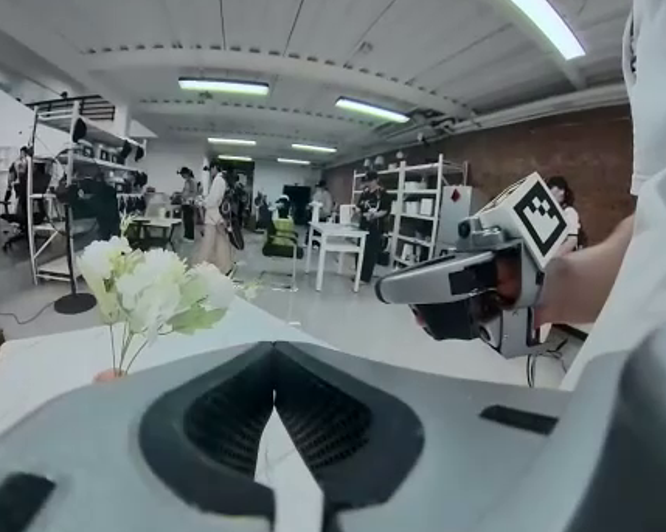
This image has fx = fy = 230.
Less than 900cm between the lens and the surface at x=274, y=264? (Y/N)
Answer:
Y
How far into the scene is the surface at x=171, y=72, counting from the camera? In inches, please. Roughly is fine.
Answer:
81in
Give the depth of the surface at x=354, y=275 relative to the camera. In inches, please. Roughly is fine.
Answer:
151in
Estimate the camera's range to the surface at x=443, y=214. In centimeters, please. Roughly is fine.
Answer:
361cm
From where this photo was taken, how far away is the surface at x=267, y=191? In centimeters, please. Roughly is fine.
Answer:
478cm
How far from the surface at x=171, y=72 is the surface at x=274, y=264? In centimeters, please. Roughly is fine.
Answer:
341cm
